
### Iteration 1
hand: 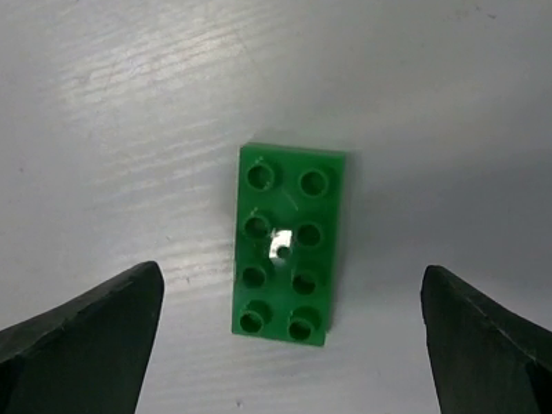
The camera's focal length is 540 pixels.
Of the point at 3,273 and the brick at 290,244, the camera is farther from the point at 3,273.
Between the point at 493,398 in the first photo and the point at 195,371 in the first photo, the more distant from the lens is the point at 195,371 in the first photo.

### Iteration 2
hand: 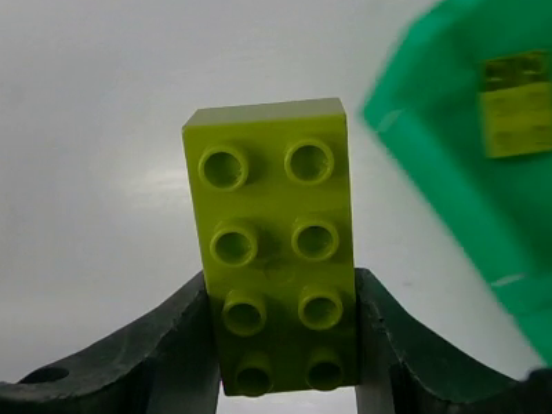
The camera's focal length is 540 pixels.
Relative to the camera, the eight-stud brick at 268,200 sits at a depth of 108 millimetres.
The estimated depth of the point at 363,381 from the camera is 103 millimetres.

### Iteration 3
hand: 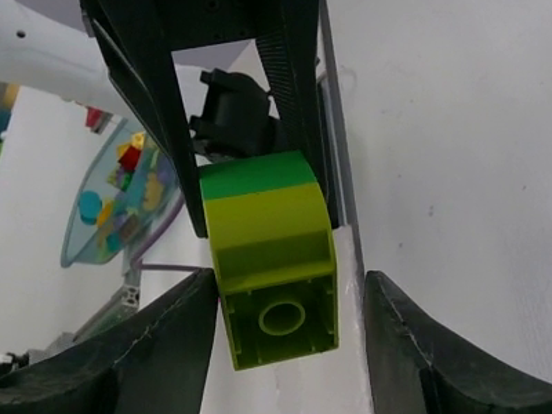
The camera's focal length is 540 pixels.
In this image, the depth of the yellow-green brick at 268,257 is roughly 139 millimetres.
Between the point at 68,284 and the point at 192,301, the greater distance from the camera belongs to the point at 68,284.
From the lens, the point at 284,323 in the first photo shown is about 175 millimetres away.
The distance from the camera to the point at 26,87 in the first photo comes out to 180 millimetres.
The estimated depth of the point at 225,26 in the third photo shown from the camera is 197 millimetres.
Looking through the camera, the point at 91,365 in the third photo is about 82 millimetres away.
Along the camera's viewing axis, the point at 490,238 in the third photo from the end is 161 millimetres out.
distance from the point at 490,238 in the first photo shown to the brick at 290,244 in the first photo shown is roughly 61 millimetres
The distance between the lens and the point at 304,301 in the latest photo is 151 millimetres.
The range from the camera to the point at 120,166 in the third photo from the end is 181 millimetres.
